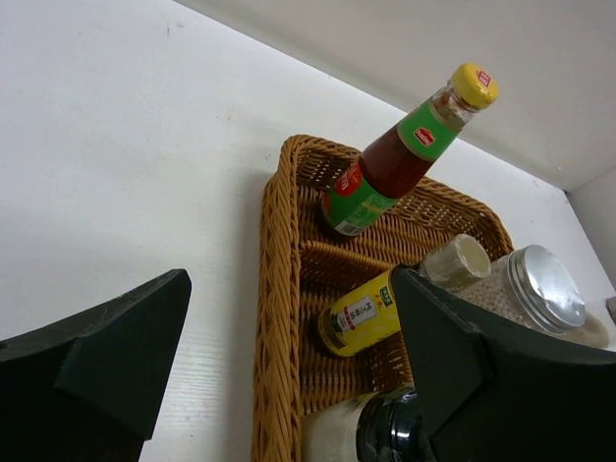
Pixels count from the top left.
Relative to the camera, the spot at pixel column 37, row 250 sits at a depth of 25.2 cm.
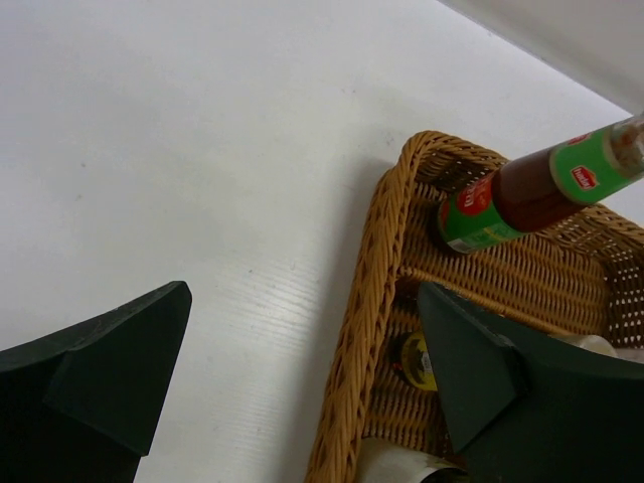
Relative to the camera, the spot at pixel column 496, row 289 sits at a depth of 35.9 cm.
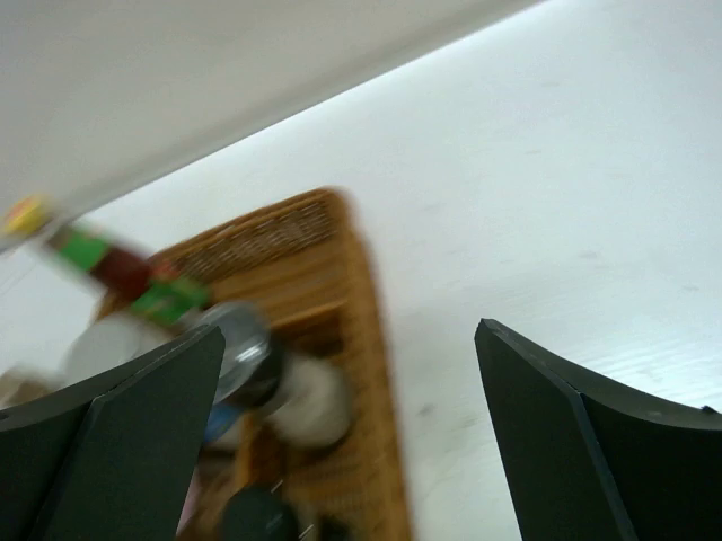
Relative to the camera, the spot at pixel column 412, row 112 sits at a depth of 50.3 cm.
